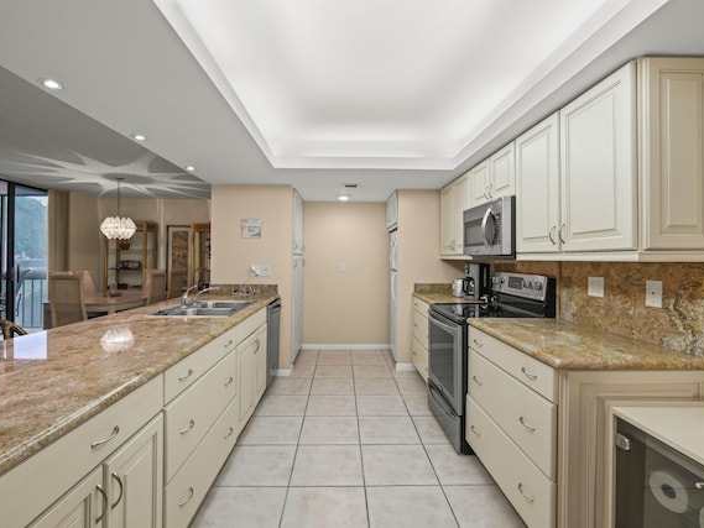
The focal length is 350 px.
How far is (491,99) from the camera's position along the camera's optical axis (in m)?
2.56

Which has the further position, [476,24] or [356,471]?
[356,471]

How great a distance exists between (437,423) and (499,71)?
2527 millimetres

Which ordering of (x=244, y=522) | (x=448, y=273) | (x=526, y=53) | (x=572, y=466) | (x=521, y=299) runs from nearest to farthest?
(x=572, y=466) < (x=244, y=522) < (x=526, y=53) < (x=521, y=299) < (x=448, y=273)

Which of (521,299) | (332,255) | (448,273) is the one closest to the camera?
(521,299)

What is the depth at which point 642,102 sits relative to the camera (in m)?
1.43

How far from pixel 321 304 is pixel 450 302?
2.20 m

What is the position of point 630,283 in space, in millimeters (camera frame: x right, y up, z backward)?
(1424, -102, -1808)

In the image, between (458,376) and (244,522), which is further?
(458,376)

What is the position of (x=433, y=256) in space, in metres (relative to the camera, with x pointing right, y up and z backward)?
(0.94, 0.09, -4.04)

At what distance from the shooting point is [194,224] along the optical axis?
5845 millimetres

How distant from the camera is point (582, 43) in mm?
1494

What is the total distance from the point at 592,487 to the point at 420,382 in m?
2.29

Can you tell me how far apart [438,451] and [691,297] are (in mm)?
1632

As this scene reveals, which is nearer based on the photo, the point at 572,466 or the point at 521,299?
the point at 572,466

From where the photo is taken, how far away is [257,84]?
2.29 metres

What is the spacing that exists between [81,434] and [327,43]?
1.99m

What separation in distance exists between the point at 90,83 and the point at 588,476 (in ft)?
9.11

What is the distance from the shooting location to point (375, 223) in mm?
4883

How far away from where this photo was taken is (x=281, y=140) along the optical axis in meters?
3.17

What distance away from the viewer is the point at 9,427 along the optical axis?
76cm

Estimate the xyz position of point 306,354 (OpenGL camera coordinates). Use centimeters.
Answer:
(-62, -121, -465)

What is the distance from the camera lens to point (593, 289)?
2056 mm
